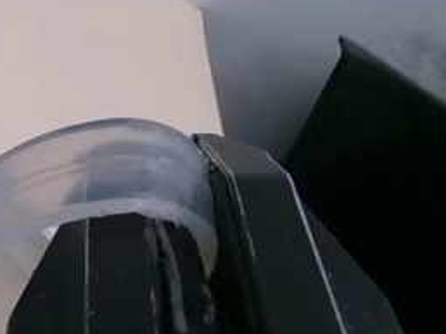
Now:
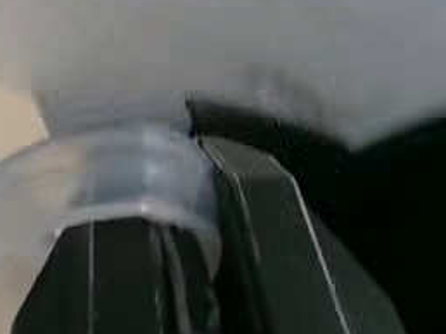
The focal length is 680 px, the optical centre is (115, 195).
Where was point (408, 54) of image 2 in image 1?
out of view
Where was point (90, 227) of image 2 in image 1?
on the gripper
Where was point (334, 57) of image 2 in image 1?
out of view
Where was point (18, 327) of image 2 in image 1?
on the gripper
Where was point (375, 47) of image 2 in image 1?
out of view
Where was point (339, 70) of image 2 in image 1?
out of view
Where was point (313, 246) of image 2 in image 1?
on the gripper
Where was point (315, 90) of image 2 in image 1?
out of view
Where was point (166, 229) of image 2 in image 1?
on the gripper
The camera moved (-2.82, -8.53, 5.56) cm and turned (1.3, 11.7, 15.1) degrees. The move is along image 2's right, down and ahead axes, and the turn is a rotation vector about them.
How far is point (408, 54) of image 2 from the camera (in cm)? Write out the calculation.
Same point in image 1: out of view, so can't triangulate
Depth by eye ≈ 85.6 cm
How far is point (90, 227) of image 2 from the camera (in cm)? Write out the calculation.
Same point in image 1: it moves with the camera, so can't triangulate
Depth by eye ≈ 7.1 cm
